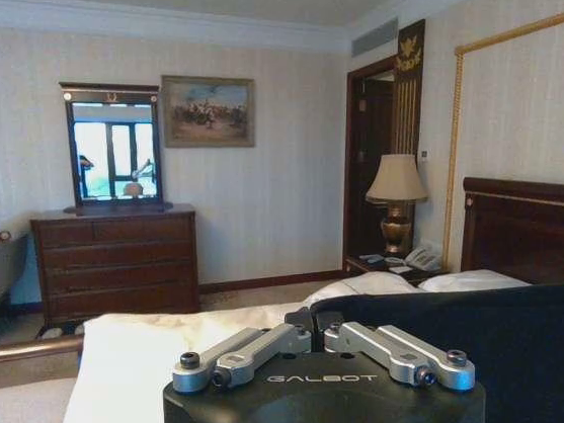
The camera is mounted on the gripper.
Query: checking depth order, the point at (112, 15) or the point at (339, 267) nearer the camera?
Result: The point at (112, 15)
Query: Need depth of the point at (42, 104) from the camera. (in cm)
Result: 318 cm
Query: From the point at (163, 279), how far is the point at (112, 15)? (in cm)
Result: 216 cm
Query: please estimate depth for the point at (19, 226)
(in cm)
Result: 273 cm
